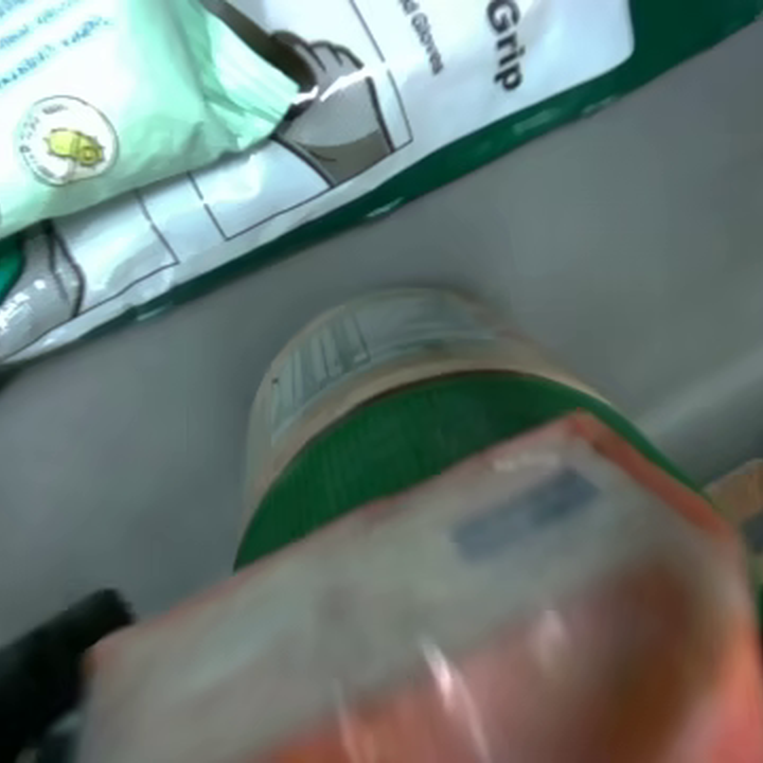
Q1. Report the distance the pale green sachet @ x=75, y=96 lies ahead of the fingertips along the gripper's heading.
A1. The pale green sachet lies ahead of the gripper tips, along the gripper axis, by 31 millimeters.

Q2. Estimate how far the pale green sachet sits to the left or right of the gripper tips.
A2. Relative to the jaws, the side-to-side position of the pale green sachet is 50 millimeters to the left.

